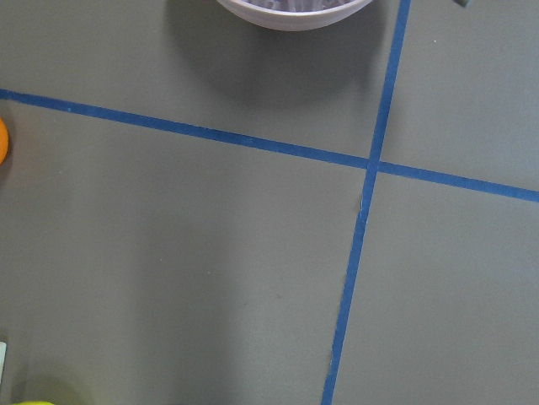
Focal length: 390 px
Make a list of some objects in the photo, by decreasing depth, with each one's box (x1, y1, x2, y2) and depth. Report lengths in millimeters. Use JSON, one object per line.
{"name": "orange round object", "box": [0, 118, 8, 165], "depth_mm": 348}
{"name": "white bowl", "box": [217, 0, 372, 31], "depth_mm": 284}

